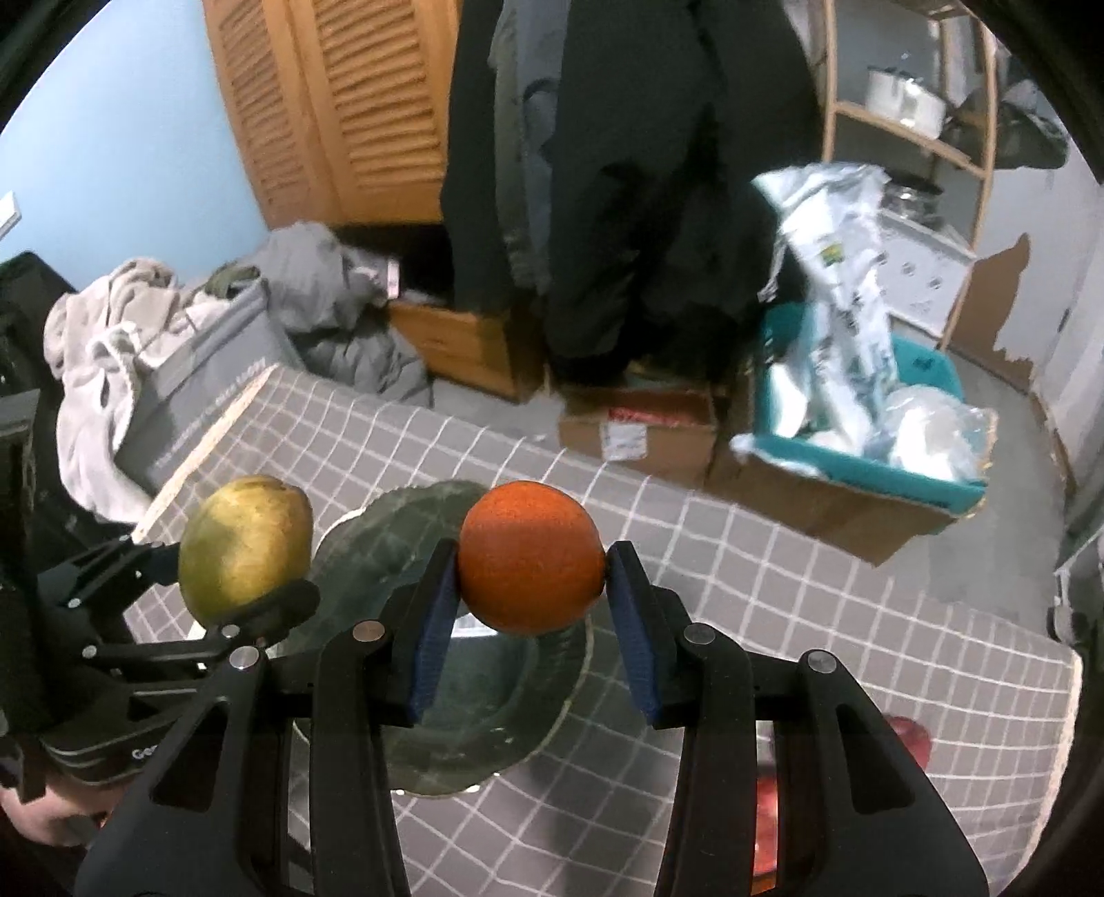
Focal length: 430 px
Operator: Which way must the teal box near (822, 459) move to reach the orange near (530, 562), left or right?
Robot: left
Operator: in the frame, does the yellow pear near (247, 540) sit left or right of the teal box near (822, 459)?
Robot: left
Operator: With the camera as the reference point, is the orange near (530, 562) farther or closer than the teal box near (822, 459)?
Robot: closer
Operator: Is the orange near (530, 562) thinner than 0.059 meters across?
Robot: yes
Operator: If the yellow pear near (247, 540) were pushed to the teal box near (822, 459), would it move closer to the viewer or farther from the viewer?
Robot: farther
